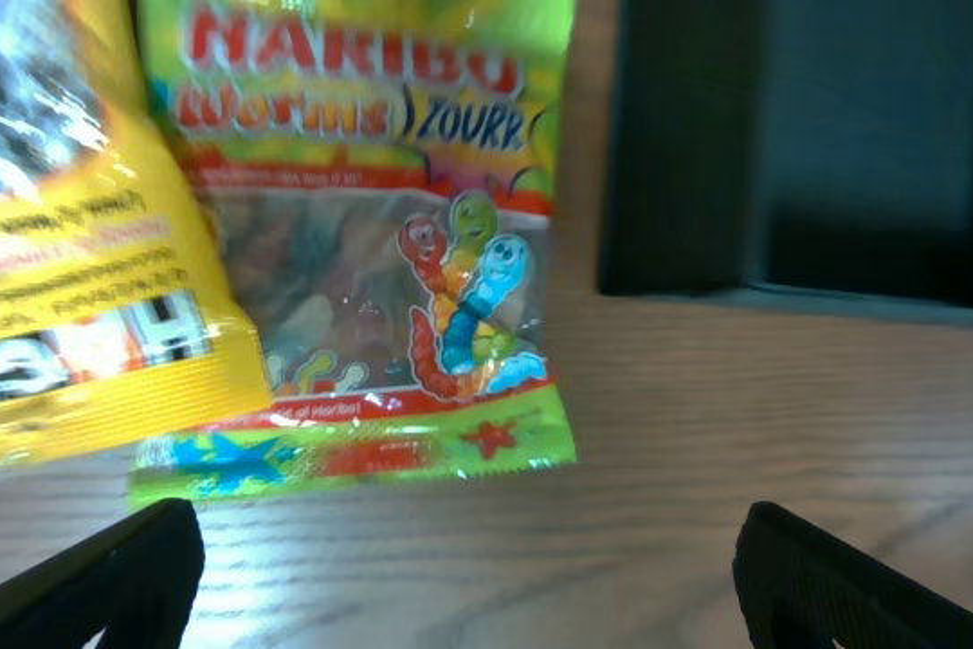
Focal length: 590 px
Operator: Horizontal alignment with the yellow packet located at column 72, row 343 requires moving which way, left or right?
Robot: Left.
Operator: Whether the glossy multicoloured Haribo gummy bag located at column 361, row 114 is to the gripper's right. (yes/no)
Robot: No.
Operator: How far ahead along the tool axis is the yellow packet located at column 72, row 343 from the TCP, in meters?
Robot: 0.068 m.
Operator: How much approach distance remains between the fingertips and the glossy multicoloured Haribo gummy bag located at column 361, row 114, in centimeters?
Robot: 12.5 cm.
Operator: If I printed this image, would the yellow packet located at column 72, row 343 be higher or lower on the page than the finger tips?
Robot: Higher.
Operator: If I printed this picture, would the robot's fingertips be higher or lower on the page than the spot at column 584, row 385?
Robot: Lower.
